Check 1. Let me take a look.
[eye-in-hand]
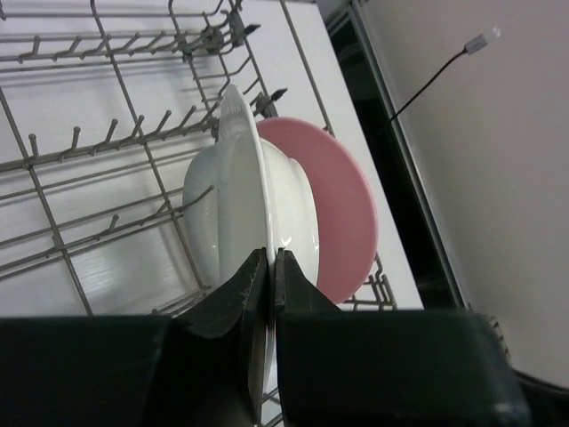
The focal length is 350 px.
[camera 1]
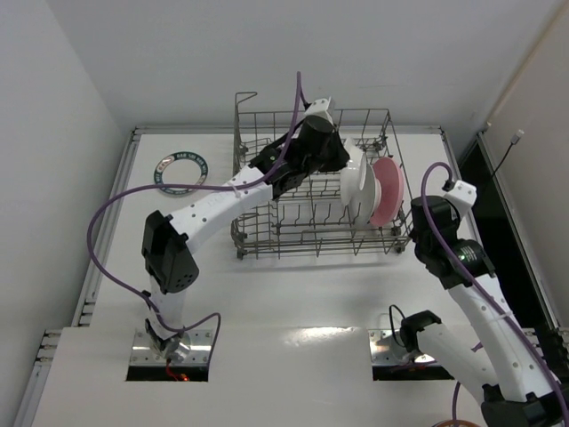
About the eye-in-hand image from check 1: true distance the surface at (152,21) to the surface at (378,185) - 16.9 inches.
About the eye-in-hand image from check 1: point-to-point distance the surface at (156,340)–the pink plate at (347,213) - 11.1 inches.
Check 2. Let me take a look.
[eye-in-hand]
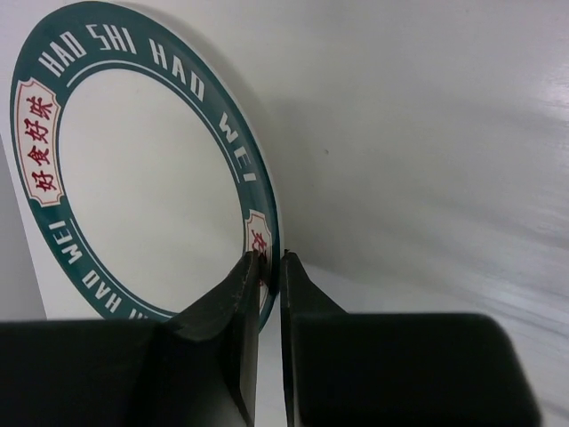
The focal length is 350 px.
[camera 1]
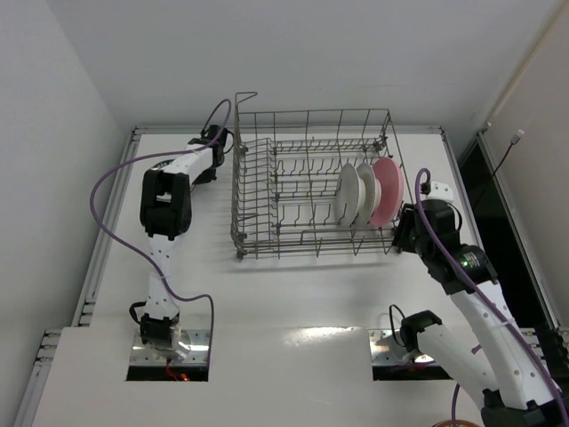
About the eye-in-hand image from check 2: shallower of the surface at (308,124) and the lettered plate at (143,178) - The surface at (308,124).
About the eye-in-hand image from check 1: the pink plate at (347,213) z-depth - 12.1 inches.
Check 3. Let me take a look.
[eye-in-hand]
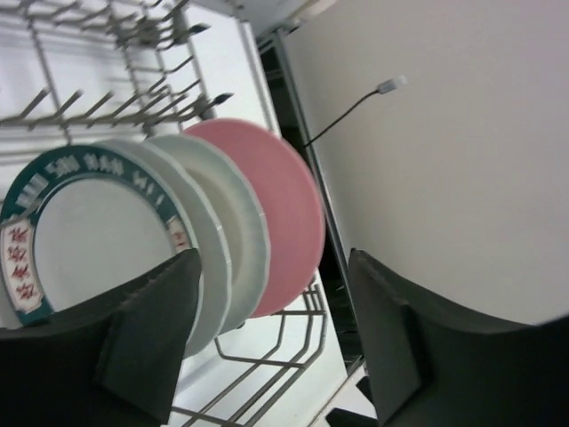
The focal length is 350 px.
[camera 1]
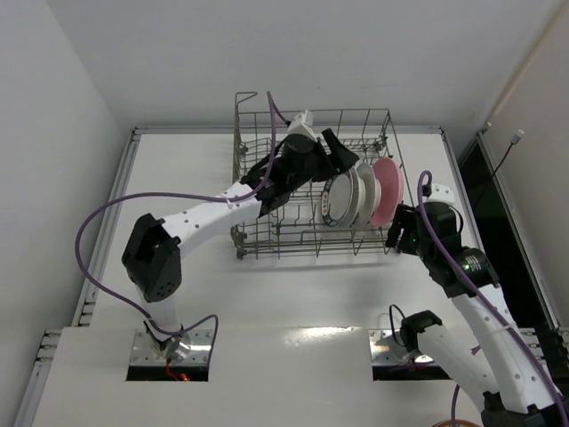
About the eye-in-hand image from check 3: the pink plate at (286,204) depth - 12.4 inches.
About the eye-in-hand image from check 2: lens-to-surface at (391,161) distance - 4.6 inches.
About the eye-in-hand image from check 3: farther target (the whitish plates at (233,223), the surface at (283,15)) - The surface at (283,15).
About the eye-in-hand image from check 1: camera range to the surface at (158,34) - 17.1 inches.
